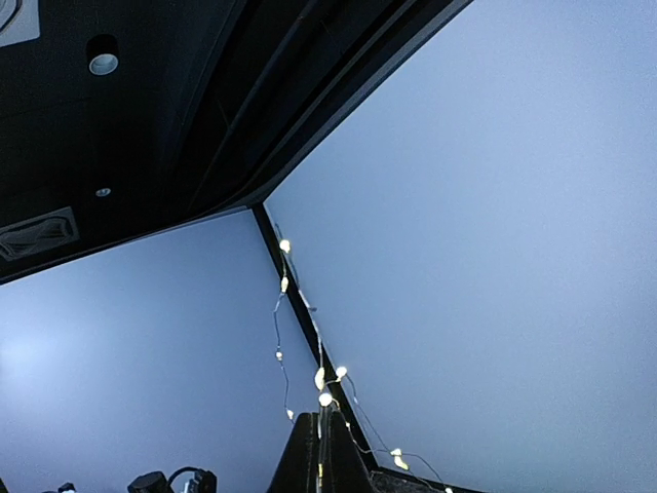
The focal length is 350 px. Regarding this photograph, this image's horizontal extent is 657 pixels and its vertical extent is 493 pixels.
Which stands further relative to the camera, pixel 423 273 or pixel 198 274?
pixel 198 274

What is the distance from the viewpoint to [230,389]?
89.0cm

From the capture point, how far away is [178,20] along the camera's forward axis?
2.040 m

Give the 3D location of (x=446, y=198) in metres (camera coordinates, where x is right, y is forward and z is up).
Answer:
(0.225, 0.594, 0.086)

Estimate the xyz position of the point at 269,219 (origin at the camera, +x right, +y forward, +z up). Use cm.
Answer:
(-15.8, 110.8, 8.9)

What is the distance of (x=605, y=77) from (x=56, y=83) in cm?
306.8

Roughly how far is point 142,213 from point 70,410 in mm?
2914

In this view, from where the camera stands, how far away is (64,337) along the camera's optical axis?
0.699 m

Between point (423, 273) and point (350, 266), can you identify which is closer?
point (423, 273)

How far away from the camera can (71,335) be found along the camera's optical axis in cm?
71.1

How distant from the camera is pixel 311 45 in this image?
8.195 feet

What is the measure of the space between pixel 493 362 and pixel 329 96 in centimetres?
251.5

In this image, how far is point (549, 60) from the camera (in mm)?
371

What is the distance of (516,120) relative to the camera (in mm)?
446

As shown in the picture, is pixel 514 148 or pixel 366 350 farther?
pixel 366 350

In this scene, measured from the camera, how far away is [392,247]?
72.9cm

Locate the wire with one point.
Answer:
(325,399)

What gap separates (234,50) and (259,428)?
2801 millimetres
